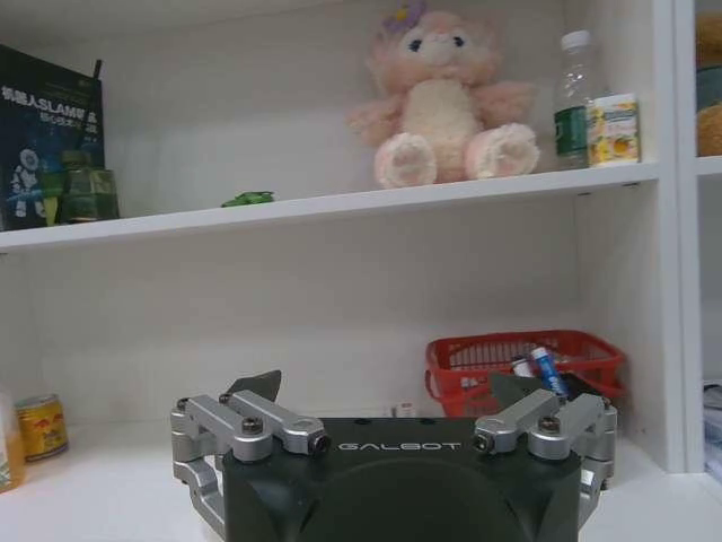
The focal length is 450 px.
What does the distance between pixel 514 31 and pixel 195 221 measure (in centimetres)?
55.7

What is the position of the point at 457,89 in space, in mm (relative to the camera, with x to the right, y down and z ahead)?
(126, -249, 584)

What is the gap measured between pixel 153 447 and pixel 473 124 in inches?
26.54

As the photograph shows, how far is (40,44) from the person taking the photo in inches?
29.13

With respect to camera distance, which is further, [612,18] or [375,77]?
[375,77]

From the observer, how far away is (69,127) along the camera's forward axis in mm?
698

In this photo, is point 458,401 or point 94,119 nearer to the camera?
point 458,401

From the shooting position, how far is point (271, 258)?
29.69 inches

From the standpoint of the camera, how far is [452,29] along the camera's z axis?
584 mm

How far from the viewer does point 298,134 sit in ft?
2.387

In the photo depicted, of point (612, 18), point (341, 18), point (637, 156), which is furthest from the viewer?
point (341, 18)

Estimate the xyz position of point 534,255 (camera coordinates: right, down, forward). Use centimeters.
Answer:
(27.8, -3.5, 71.4)

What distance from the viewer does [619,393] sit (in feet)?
1.800

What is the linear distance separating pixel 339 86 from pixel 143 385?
2.056ft

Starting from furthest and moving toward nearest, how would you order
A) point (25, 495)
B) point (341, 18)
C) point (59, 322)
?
point (59, 322) → point (341, 18) → point (25, 495)

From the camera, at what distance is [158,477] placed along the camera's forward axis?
60.6cm

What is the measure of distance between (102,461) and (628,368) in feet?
2.498

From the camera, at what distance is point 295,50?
0.713 metres

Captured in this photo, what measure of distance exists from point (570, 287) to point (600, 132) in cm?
29.0

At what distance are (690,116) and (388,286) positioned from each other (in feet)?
1.474

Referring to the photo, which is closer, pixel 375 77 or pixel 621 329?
pixel 621 329

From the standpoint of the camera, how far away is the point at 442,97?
577 mm

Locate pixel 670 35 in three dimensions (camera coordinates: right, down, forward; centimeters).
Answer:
(31.5, -24.7, 44.9)
